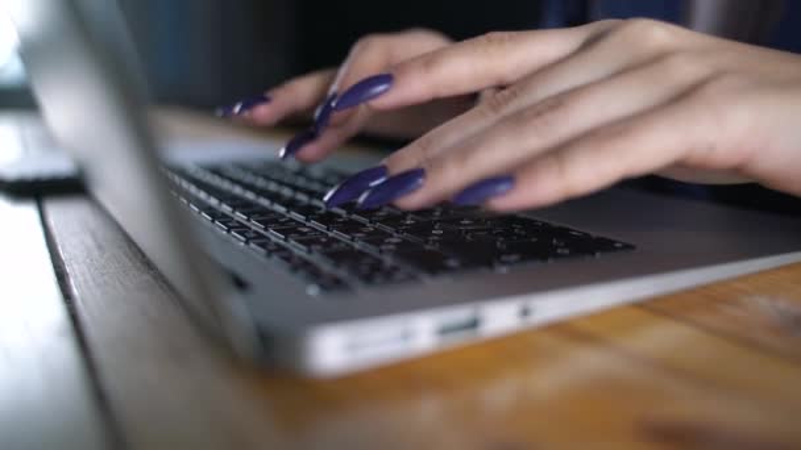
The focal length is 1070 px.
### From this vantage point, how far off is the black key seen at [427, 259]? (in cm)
31.7 centimeters

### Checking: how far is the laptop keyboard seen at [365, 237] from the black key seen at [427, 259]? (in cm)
3.7 centimeters

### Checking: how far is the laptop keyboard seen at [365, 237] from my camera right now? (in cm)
34.8 centimeters

